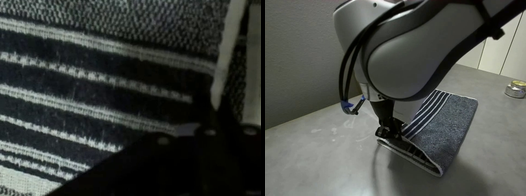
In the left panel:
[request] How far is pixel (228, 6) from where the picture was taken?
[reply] 14.9 centimetres
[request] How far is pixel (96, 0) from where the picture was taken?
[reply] 16.7 centimetres
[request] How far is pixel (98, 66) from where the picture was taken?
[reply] 17.9 centimetres
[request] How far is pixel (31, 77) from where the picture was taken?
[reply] 19.3 centimetres
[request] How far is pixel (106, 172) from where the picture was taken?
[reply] 10.5 centimetres
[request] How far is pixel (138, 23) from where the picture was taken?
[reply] 16.5 centimetres
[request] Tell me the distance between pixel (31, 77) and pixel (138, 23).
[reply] 7.1 centimetres
